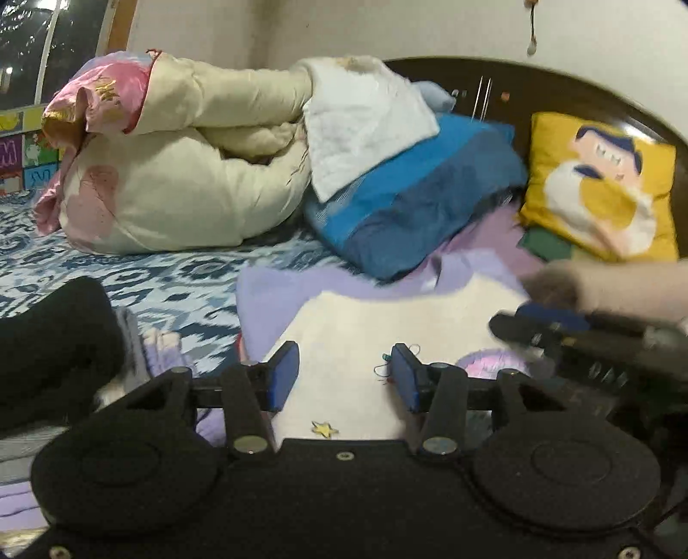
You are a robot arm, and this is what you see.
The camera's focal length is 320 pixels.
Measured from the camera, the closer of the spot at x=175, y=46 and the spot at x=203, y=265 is the spot at x=203, y=265.
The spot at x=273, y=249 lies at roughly 66.5 cm from the camera.
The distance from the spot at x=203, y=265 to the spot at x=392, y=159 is 42.4 cm.
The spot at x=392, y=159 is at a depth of 61.9 cm.
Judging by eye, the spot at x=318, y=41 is 108.3 cm from the camera.
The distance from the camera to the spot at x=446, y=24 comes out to 76.6 cm.
